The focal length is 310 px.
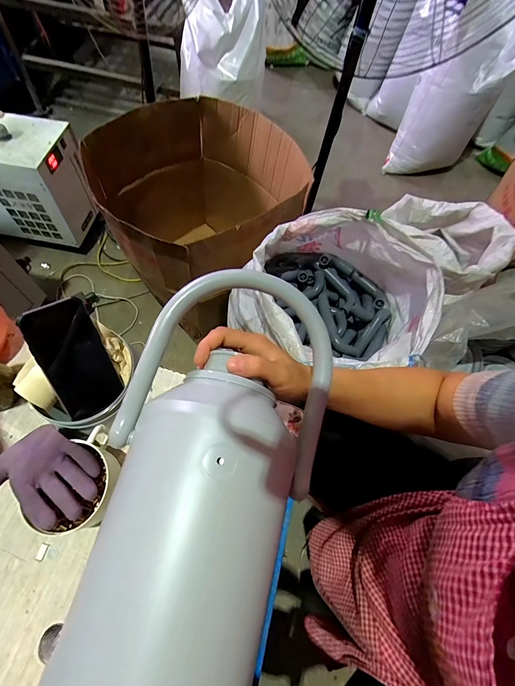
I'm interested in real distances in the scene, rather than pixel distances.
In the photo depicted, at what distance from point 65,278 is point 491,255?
152.0cm

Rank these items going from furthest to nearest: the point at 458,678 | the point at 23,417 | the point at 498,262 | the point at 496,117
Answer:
the point at 496,117
the point at 498,262
the point at 23,417
the point at 458,678

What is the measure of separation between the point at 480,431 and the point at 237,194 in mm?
1313

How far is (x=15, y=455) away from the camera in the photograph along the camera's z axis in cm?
35.8

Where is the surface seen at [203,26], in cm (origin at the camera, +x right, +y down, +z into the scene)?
(-24.6, -133.8, 133.0)

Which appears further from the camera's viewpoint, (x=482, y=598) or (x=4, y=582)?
(x=4, y=582)

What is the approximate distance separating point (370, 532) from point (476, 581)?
0.298 m

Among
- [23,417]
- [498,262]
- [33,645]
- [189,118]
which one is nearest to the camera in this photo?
[33,645]

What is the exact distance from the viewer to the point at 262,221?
0.849 m

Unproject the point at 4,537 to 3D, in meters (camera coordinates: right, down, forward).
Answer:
(-0.350, 0.268, 0.381)

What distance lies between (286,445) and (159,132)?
1298mm

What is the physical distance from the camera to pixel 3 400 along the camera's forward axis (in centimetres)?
44.0

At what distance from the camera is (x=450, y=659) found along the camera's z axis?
23.6 cm

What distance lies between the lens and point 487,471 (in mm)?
319

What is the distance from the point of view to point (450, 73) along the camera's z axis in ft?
4.376

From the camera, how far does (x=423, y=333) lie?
0.574m

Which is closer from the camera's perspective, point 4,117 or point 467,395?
point 467,395

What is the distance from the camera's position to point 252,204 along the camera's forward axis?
1.342 metres

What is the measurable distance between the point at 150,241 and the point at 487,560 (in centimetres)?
82.5

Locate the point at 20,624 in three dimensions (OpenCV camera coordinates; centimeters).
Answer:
(-29.7, 35.1, 34.3)

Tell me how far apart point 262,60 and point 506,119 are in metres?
1.248

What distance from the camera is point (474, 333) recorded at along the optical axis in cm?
63.3

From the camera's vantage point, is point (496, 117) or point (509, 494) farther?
point (496, 117)
